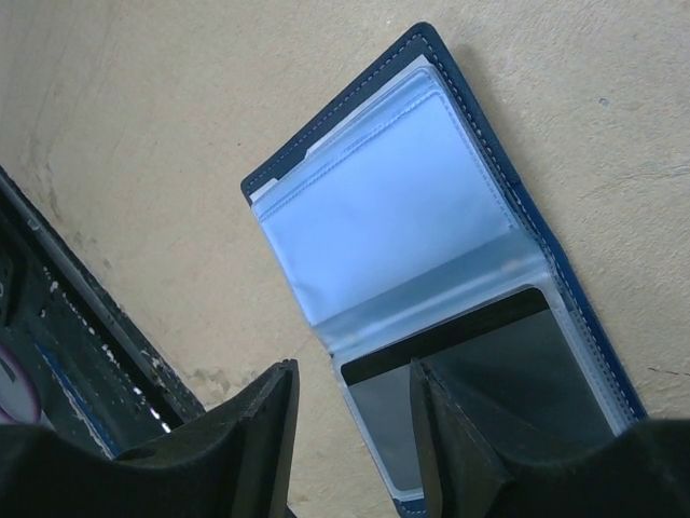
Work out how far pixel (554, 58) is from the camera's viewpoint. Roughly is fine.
Roughly 137mm.
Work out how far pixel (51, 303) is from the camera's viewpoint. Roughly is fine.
Roughly 347mm.
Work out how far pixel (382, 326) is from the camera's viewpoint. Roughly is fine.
Roughly 174mm.
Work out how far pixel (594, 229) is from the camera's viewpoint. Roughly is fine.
Roughly 137mm.
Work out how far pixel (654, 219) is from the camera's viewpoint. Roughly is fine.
Roughly 128mm.
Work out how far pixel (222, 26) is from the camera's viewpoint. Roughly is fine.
Roughly 213mm.
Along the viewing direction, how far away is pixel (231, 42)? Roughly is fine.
Roughly 211mm.
